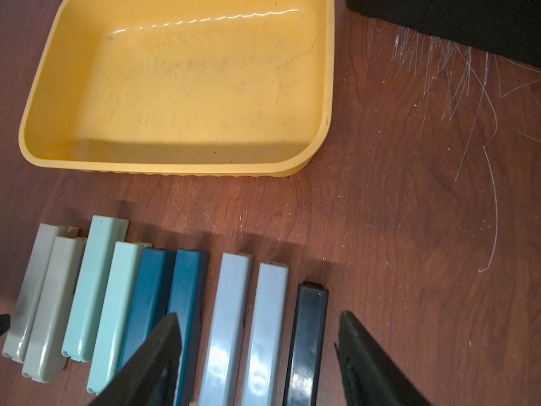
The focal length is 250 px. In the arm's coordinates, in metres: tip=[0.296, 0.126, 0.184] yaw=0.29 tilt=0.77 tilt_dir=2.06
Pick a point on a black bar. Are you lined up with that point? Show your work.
Black bar: at (312, 304)
Spot straight below the gripper: (295, 289)
Offset right in the image ≈ 0.016 m
Offset up in the image ≈ -0.008 m
Image right, in the arm's axes = (cos(yaw), sin(yaw)) = (cos(0.29), sin(0.29)) = (0.958, 0.286)
Image up, in the arm's axes = (-sin(yaw), cos(yaw)) = (-0.286, 0.958)
Move = offset right × image right + offset up × image up = 0.016 × (0.958, 0.286) + (-0.008) × (-0.286, 0.958) = (0.018, -0.003) m
Target = tip + move = (0.296, 0.126) + (0.018, -0.003) = (0.314, 0.123) m
Length of the move = √(0.018² + (-0.003)²) = 0.018 m
Lined up (within 0.02 m)? 0.018 < 0.02, so yes
